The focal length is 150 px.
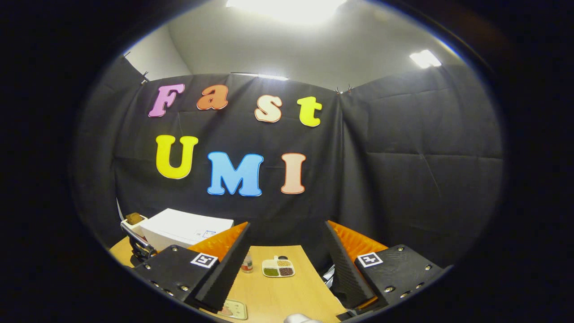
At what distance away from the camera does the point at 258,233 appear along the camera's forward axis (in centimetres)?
85.9

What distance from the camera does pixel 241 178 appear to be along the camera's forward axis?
0.865 metres

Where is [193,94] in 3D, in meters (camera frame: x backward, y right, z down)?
(-0.771, -0.688, -0.581)

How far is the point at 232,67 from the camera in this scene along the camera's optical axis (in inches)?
53.15

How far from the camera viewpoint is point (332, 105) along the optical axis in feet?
3.476

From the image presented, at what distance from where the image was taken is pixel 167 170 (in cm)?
70.2

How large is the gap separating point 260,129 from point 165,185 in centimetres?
79.4

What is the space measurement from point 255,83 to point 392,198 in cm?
122.5

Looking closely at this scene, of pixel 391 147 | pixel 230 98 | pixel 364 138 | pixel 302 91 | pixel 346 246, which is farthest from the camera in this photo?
pixel 302 91

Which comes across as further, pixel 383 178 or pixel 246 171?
pixel 246 171

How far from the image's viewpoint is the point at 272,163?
92.6 cm

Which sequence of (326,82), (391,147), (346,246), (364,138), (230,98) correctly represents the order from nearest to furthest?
(346,246), (391,147), (364,138), (230,98), (326,82)

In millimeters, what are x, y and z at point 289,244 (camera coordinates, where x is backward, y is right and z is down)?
(-905, 13, 666)

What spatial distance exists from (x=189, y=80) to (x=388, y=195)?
62.34 inches

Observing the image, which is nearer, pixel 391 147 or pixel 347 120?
pixel 391 147

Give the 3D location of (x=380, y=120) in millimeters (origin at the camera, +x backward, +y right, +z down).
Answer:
(-638, 510, -272)

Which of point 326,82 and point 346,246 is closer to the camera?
point 346,246

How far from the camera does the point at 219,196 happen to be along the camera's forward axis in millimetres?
817

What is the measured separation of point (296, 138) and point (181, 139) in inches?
31.11

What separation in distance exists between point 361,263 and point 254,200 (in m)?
0.878

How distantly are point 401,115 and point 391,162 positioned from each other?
278 mm

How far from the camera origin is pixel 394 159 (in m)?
0.541

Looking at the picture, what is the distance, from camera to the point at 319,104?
3.445 ft
